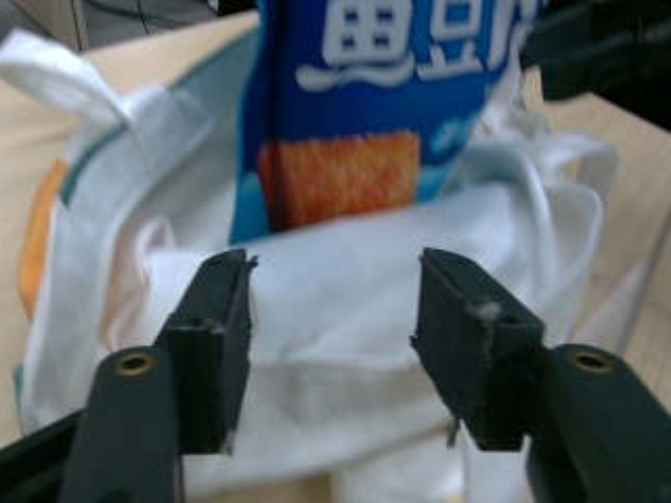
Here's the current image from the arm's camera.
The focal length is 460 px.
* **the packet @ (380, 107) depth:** 16.5cm
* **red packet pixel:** not visible
